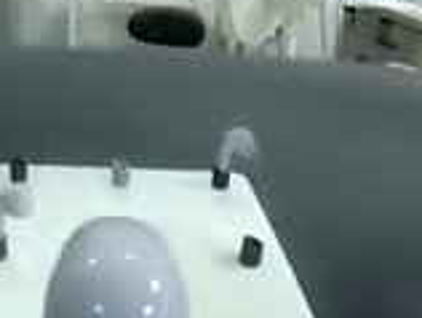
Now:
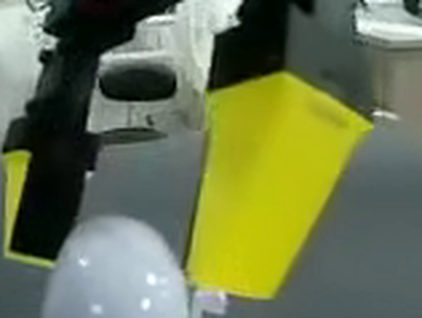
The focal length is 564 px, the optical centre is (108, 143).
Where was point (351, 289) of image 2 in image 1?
[363, 178]
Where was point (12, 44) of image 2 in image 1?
out of view
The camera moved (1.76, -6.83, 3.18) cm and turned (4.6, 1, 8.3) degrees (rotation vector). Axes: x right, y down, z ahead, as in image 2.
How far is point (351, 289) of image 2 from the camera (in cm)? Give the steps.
In image 1: (363, 178)
Lens distortion: too large to triangulate
Depth by eye ≈ 33.7 cm
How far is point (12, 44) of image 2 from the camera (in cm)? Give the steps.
In image 1: out of view, so can't triangulate
Depth by eye ≈ 268.6 cm
